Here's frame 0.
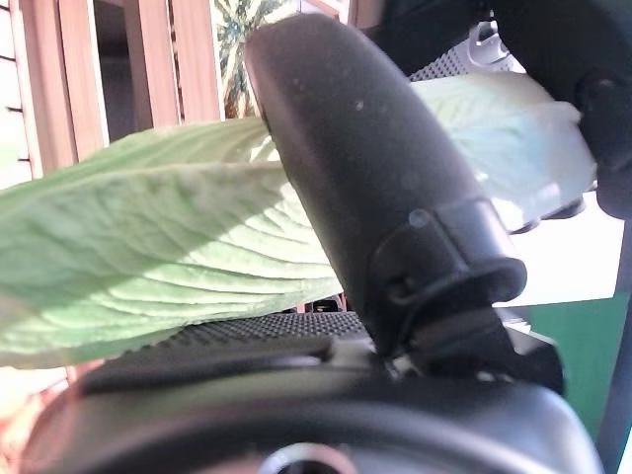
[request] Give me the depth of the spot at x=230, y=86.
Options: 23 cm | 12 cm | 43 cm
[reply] 43 cm
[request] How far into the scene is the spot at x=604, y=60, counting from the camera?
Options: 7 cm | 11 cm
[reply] 11 cm
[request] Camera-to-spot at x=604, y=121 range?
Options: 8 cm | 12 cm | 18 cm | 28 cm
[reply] 12 cm
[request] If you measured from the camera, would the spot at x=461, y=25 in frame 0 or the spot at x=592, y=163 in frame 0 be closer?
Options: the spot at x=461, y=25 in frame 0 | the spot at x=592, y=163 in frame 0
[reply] the spot at x=592, y=163 in frame 0
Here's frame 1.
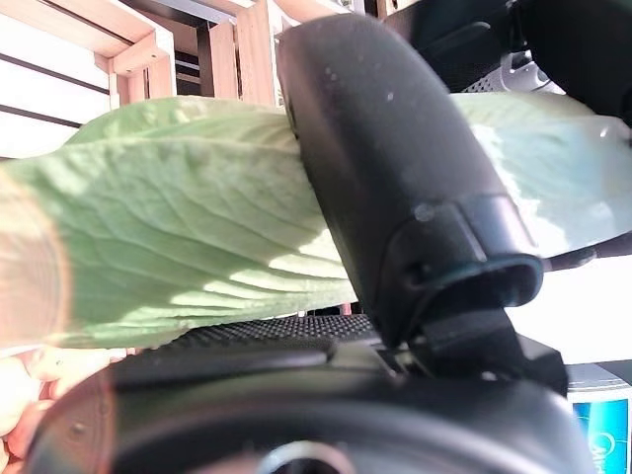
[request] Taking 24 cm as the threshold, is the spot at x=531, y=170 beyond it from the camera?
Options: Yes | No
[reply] No
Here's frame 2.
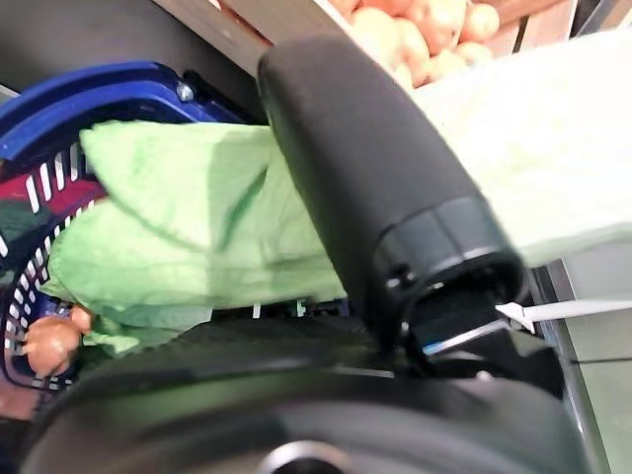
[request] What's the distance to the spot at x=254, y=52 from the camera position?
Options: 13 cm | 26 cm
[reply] 26 cm
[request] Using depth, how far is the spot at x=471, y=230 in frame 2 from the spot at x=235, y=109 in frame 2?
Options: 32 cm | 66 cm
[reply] 32 cm
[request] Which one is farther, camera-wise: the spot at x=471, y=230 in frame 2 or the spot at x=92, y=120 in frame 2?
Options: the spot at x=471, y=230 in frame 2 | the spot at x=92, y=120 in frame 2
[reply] the spot at x=92, y=120 in frame 2
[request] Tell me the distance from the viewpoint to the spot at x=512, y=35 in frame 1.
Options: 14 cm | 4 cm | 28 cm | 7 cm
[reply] 14 cm
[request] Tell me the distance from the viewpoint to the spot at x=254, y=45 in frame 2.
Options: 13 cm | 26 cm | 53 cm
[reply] 26 cm
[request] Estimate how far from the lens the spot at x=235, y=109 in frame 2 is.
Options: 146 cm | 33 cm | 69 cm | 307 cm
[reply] 33 cm
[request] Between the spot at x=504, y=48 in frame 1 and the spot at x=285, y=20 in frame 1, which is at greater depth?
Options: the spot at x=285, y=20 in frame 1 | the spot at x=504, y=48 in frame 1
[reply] the spot at x=285, y=20 in frame 1
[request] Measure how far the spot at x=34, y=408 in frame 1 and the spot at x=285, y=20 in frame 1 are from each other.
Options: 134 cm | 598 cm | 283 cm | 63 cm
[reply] 63 cm
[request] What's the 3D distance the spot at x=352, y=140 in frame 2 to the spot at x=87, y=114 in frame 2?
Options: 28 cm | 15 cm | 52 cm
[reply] 28 cm
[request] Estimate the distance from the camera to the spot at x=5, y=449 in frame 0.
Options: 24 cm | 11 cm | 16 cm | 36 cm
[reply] 36 cm
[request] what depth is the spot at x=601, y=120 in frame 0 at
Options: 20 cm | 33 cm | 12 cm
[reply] 12 cm
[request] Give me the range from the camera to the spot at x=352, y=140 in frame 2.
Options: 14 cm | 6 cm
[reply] 6 cm
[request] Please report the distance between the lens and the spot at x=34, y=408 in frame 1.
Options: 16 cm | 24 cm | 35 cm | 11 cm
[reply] 35 cm
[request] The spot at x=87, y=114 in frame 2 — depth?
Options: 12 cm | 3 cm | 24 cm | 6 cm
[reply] 24 cm
